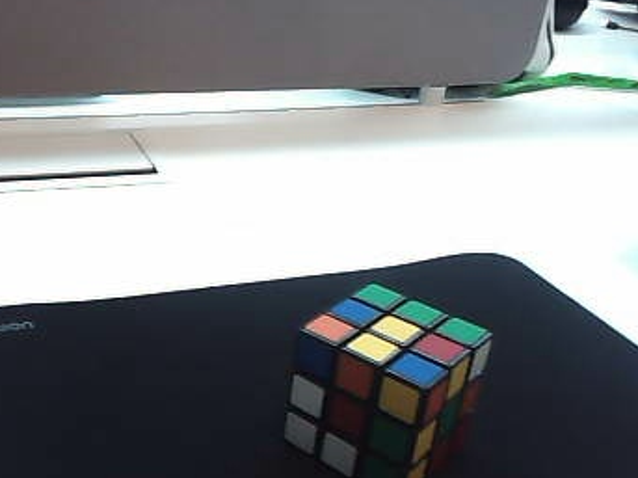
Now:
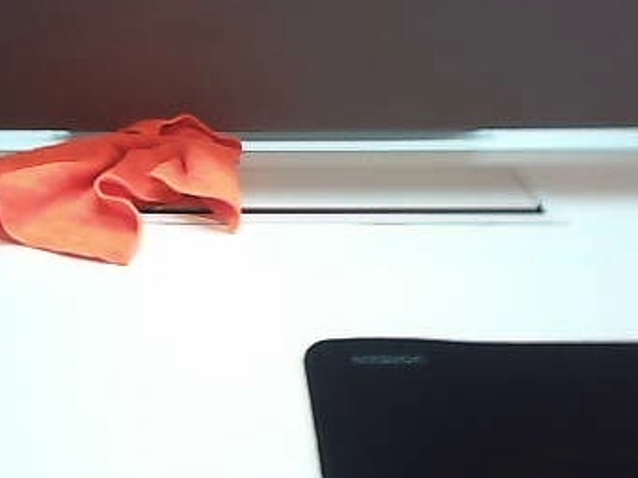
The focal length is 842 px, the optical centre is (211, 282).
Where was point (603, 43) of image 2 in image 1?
[199, 11]
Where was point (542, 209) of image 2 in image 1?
[156, 169]
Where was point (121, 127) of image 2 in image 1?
out of view
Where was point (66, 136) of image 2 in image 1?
out of view
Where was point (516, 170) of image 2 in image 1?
[133, 133]
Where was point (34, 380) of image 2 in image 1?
out of view
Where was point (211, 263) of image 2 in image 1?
out of view
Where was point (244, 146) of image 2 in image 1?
out of view
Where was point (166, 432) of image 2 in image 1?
out of view
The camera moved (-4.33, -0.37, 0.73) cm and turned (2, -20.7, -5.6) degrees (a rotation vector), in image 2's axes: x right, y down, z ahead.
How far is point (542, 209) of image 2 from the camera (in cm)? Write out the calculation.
In image 1: (156, 169)
Lens distortion: small
Without the rotation = (156, 169) rotated by (-2, 20.7, 5.6) degrees = (478, 205)
Parallax in x = 478 - 542 = -64 px
Pixels from centre = 478 - 211 = 267 px
Depth = (focal length · move right - pixels from centre · move ahead) / parallax = (842 · (-4.33) - 267 · 0.73) / (-64) = (-3645.86 - 194.91) / (-64) = -3840.77 / (-64) = 60.0 cm
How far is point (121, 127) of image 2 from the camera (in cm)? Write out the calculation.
In image 1: out of view, so can't triangulate
Estimated depth ≈ 70.0 cm
